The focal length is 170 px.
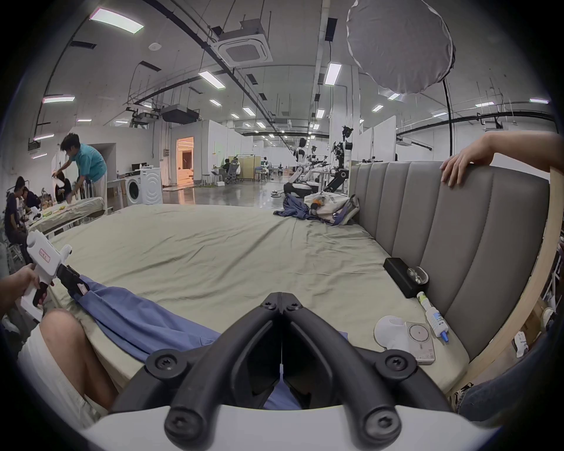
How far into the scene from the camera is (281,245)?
614 mm

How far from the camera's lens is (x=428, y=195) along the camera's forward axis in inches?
13.68

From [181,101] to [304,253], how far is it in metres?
8.482

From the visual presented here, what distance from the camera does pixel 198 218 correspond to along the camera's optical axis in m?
0.870

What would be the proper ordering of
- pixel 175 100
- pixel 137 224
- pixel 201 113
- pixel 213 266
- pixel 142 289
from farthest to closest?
pixel 201 113 > pixel 175 100 > pixel 137 224 > pixel 213 266 > pixel 142 289

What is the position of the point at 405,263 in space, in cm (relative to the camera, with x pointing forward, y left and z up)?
(42.3, -38.6, -11.9)

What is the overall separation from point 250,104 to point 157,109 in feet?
14.018

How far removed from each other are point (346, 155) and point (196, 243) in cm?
240.2

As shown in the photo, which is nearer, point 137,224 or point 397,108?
point 137,224

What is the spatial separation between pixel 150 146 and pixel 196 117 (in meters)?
2.547

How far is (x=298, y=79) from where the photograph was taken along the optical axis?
4981 mm

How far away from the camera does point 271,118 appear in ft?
23.438

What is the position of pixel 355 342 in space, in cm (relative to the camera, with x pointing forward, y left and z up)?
(23.7, -13.4, -21.2)

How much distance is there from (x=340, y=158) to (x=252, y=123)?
6.543 m

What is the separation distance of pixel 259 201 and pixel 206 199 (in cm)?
154.7

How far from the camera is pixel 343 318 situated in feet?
0.971

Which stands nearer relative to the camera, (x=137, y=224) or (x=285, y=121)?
(x=137, y=224)

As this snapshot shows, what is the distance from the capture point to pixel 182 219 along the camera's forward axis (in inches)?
33.63

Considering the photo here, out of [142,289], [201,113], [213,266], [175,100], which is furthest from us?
[201,113]

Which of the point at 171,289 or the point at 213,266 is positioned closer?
the point at 171,289

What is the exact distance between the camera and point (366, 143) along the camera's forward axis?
3098mm

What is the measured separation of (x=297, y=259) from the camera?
0.519 metres

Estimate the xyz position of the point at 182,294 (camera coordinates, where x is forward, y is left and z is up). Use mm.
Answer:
(328, 234, -162)
